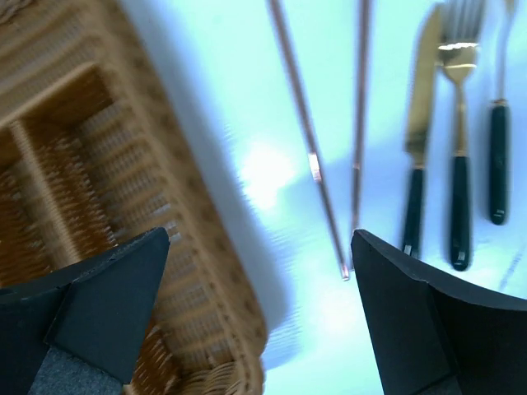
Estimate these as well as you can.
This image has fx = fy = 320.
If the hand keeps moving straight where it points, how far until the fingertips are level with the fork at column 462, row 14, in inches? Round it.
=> Around 6 inches to go.
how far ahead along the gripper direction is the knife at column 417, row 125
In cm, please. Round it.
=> I'd say 11 centimeters.
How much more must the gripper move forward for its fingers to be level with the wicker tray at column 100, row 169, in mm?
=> Roughly 119 millimeters.
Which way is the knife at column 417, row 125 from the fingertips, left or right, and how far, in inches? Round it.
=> That's 4 inches to the right.
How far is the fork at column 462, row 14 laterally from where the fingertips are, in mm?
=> About 137 millimeters to the right, I think.
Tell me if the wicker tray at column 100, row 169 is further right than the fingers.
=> no
